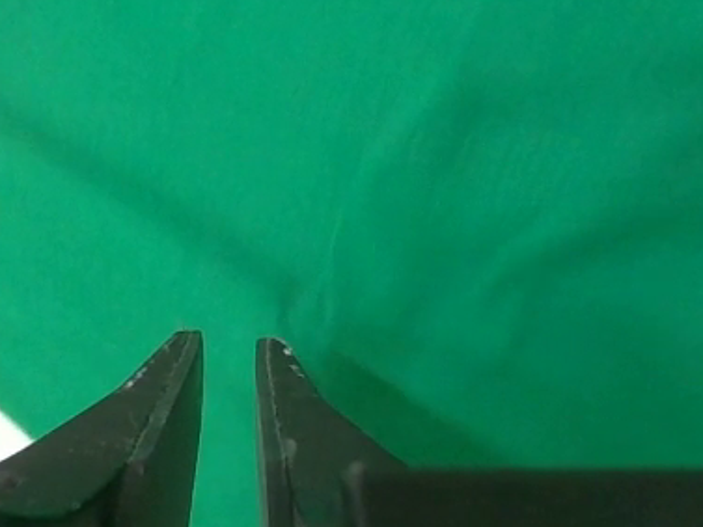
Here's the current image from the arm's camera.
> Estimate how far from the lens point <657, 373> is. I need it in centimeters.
15.9 cm
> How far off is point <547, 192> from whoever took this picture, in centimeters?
16.6 cm
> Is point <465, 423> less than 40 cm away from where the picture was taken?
yes
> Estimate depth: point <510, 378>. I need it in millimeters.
172 mm
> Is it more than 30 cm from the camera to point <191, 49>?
no
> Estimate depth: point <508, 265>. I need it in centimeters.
17.0 cm
